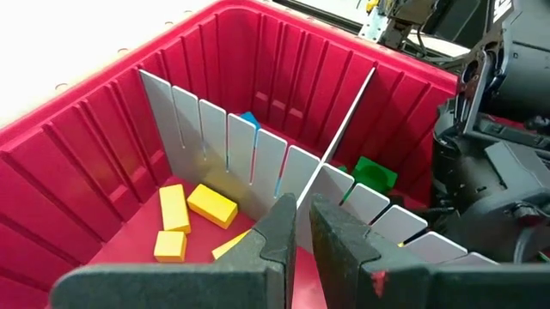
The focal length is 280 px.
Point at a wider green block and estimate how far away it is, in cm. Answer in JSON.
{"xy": [371, 174], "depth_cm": 41.1}
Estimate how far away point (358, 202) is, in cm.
23.9
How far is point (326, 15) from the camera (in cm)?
74.0
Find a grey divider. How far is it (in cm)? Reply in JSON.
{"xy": [365, 202], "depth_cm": 23.6}
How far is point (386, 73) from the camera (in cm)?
32.4
